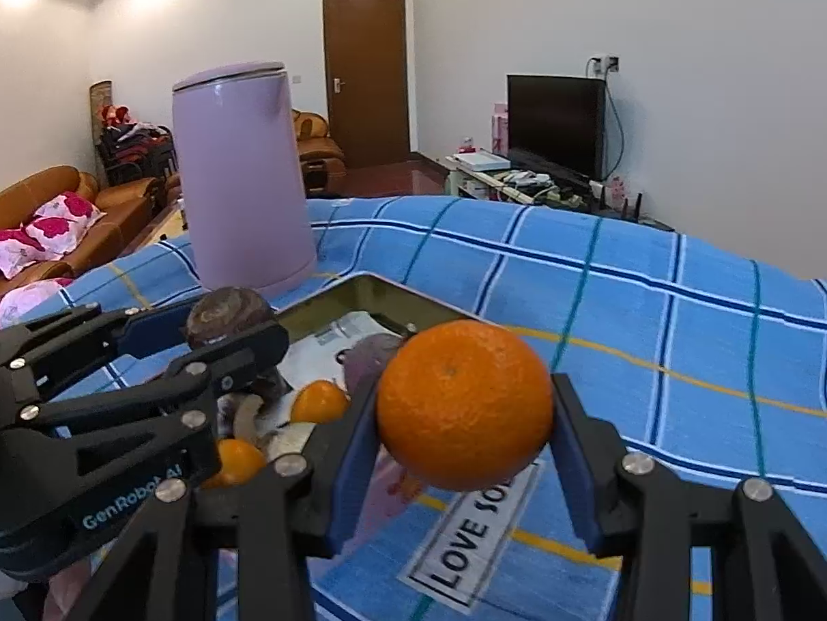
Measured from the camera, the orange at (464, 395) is 9cm away.
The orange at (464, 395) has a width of 4cm.
